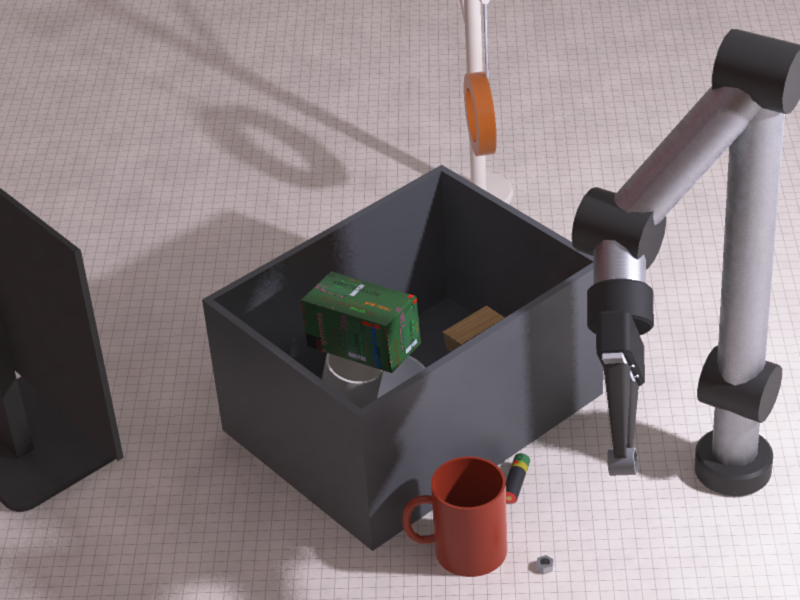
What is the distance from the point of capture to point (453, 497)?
2.237 metres

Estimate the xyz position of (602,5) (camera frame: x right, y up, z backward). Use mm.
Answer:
(349, 507, -3211)

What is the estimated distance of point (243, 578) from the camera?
2227 mm

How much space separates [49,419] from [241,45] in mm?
953

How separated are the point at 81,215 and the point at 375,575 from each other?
0.878m

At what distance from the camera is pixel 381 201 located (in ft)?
7.972

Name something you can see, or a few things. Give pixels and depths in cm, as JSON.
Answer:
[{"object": "box", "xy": [361, 321], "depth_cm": 225.1}]

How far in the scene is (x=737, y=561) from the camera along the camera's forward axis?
2.205m

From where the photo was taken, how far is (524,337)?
7.420ft

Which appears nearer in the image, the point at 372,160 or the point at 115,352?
the point at 115,352

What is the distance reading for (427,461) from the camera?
224.2cm

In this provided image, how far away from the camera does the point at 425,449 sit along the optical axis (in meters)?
2.228

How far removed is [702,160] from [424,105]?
1.092 metres

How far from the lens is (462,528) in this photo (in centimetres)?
215.8

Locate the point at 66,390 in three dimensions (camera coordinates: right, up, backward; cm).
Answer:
(-39.6, -10.7, -221.4)

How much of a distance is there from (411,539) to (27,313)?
0.526 metres

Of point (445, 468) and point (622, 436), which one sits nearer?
point (622, 436)

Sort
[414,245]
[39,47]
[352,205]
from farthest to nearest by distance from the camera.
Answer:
[39,47] → [352,205] → [414,245]
